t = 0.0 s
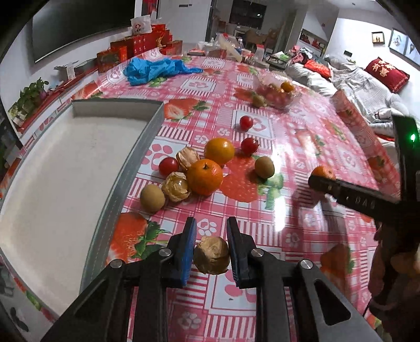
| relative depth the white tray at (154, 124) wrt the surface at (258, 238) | 1.6 inches |
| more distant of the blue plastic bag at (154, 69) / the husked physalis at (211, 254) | the blue plastic bag |
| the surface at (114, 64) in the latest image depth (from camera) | 46.0 inches |
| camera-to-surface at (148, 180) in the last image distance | 6.9 inches |
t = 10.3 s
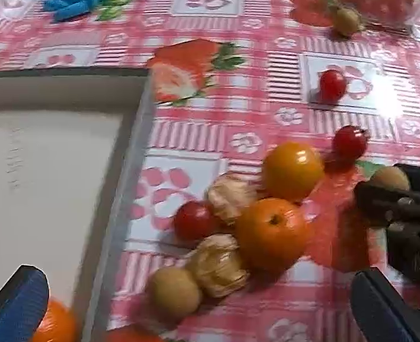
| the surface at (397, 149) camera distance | 9.2 inches |
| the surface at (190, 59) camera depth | 11.7 inches |
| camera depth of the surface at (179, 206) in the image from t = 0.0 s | 6.4 inches |
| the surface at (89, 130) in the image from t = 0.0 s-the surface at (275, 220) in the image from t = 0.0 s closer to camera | the surface at (275, 220) in the image from t = 0.0 s |
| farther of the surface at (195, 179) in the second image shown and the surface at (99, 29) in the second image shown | the surface at (99, 29) in the second image shown |
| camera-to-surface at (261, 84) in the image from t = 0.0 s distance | 11.8 inches |
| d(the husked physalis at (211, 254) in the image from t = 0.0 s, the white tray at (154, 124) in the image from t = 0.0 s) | 6.8 inches |
